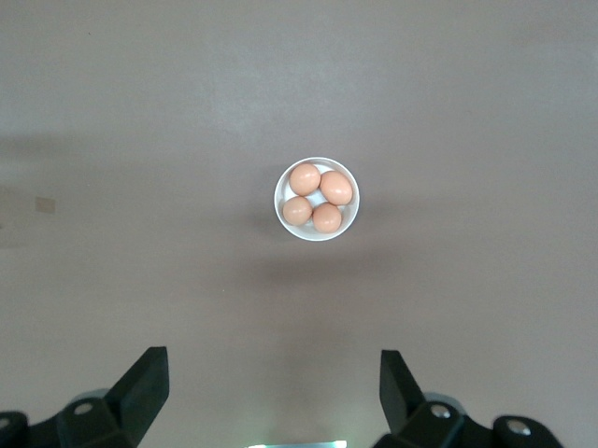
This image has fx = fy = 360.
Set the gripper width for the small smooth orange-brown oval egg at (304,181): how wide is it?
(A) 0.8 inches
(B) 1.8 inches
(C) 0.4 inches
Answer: B
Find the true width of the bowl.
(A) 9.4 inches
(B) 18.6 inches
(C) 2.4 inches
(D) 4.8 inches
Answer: D
